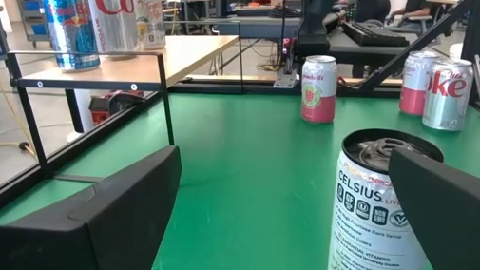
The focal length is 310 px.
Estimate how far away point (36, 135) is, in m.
0.42
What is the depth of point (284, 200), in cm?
37.8
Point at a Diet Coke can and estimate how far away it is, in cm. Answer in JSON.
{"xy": [451, 79], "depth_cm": 51.7}
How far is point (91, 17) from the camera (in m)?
0.42
